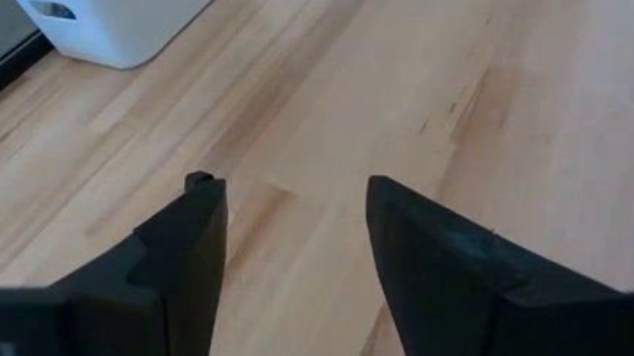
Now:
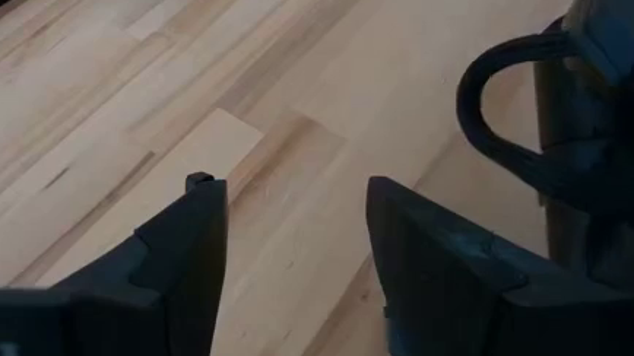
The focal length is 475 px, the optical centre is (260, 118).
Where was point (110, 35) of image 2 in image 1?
[71, 134]
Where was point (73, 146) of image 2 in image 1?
[32, 259]
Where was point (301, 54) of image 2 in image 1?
[268, 121]
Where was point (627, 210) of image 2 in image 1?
moved
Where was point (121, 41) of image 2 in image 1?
[83, 138]
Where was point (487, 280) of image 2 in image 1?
on the gripper
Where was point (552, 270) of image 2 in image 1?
on the gripper
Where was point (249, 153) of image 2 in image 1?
hidden
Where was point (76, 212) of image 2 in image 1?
hidden
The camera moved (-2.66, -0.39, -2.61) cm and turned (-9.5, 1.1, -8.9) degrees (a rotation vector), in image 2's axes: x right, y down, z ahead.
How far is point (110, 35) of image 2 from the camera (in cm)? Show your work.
In image 1: (71, 134)
Lens distortion: small
With the camera's turn undone = (71, 134) rotated by (9.5, -1.1, 8.9) degrees = (64, 24)
Disparity in x = 64 - 110 = -46 px
Pixels from centre = 64 - 260 = -196 px
Depth = (focal length · move right - pixels from centre · move ahead) / disparity = (475 · (-2.66) - (-196) · (-2.61)) / (-46) = (-1263.5 - 511.56) / (-46) = -1775.06 / (-46) = 38.6 cm
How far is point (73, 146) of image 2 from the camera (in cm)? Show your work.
In image 1: (32, 259)
Lens distortion: small
With the camera's turn undone = (32, 259) rotated by (9.5, -1.1, 8.9) degrees = (15, 141)
Disparity in x = 15 - 73 = -58 px
Pixels from centre = 15 - 260 = -245 px
Depth = (focal length · move right - pixels from centre · move ahead) / disparity = (475 · (-2.66) - (-245) · (-2.61)) / (-58) = (-1263.5 - 639.45) / (-58) = -1902.95 / (-58) = 32.8 cm
